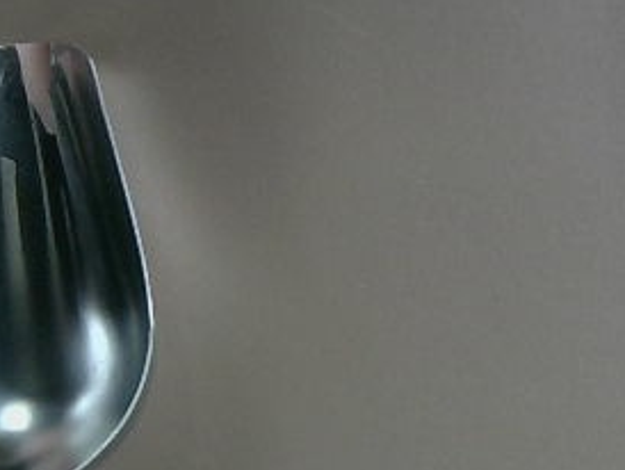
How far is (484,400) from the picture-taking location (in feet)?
1.155

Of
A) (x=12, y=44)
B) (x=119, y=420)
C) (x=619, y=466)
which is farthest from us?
(x=12, y=44)

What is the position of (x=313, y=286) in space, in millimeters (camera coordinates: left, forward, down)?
(-1, 359, 17)

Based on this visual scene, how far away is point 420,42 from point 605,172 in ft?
0.251

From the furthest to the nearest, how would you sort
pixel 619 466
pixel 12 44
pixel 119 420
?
pixel 12 44
pixel 619 466
pixel 119 420

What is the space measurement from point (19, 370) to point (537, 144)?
184 mm

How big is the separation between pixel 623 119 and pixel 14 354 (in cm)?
21.4

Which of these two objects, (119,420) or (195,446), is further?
(195,446)

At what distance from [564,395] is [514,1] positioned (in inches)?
5.31

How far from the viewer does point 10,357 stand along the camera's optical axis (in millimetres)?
350

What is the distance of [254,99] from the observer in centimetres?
36.3

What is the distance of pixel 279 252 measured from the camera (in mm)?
361

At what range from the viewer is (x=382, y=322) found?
35.7 cm

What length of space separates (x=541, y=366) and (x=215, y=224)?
0.120 m

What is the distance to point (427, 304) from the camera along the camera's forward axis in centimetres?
35.5

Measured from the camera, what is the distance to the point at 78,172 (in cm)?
35.4

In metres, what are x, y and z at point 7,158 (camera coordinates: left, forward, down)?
(0.097, 0.358, -0.024)

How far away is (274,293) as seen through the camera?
361 millimetres

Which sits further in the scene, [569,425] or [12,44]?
[12,44]

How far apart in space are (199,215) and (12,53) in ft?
0.258

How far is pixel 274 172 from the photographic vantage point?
36.2 cm

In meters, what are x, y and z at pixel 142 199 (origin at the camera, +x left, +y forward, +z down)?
(0.056, 0.367, -0.012)
